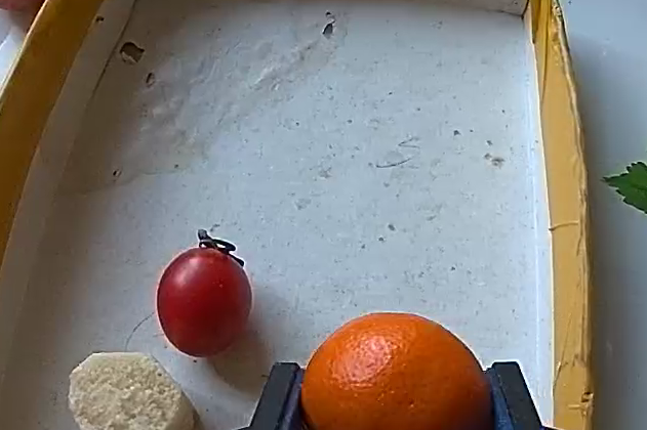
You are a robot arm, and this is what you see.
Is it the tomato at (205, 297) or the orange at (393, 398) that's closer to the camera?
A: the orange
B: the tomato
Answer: A: the orange
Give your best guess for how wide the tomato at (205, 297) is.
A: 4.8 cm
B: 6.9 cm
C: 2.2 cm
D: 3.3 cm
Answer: D: 3.3 cm
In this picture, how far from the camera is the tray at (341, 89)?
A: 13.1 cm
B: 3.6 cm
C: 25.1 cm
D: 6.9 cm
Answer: C: 25.1 cm
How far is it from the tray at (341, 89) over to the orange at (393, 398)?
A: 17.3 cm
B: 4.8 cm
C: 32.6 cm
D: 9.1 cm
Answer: A: 17.3 cm
